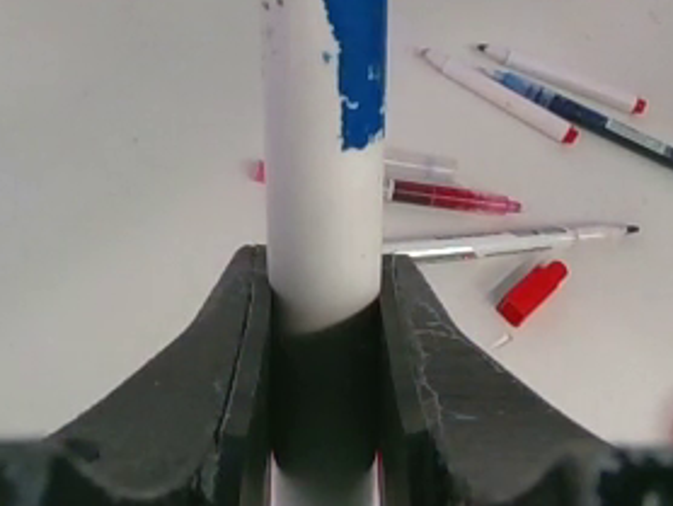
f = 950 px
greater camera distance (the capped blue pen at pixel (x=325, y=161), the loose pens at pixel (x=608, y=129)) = the loose pens
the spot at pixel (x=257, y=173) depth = 0.41 m
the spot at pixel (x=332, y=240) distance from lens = 0.11 m
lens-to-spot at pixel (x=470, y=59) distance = 0.46 m
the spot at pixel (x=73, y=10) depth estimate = 0.43 m
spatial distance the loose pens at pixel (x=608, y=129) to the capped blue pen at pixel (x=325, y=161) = 0.36 m
